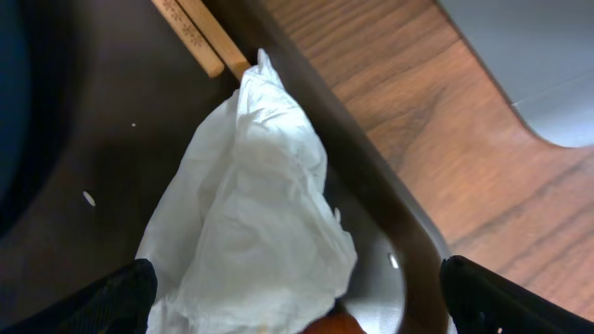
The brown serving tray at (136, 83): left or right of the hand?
left
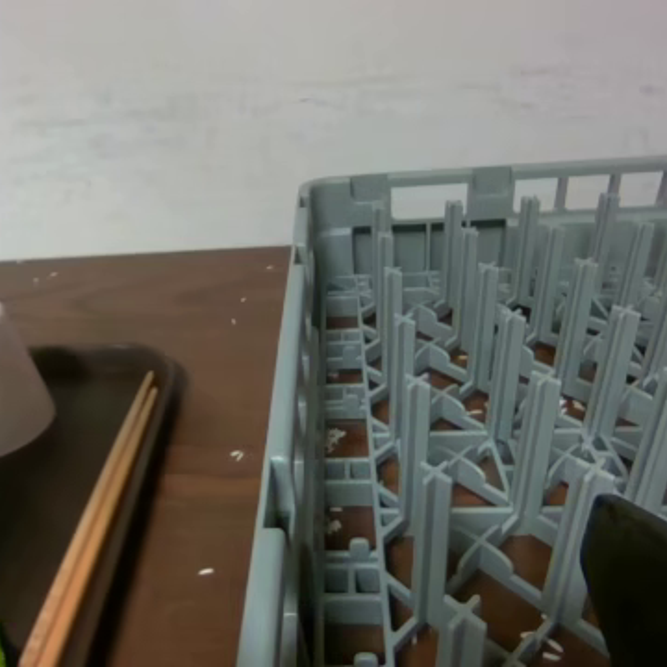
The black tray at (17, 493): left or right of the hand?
left
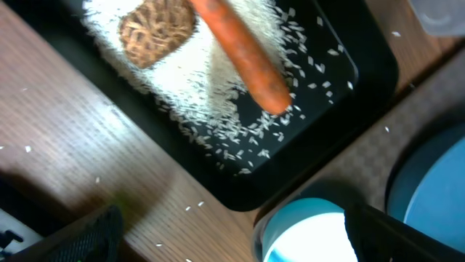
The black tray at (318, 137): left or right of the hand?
right
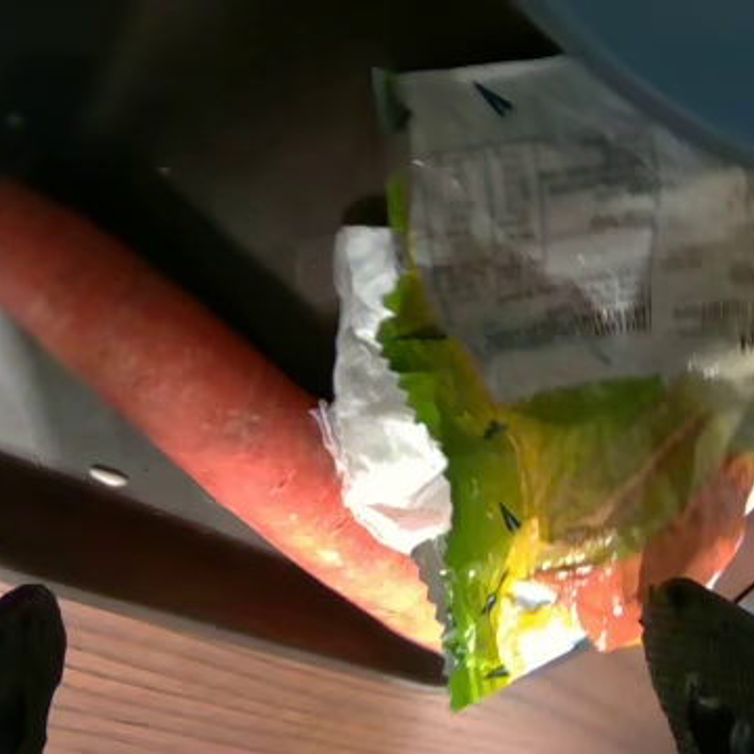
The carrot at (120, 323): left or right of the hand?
left
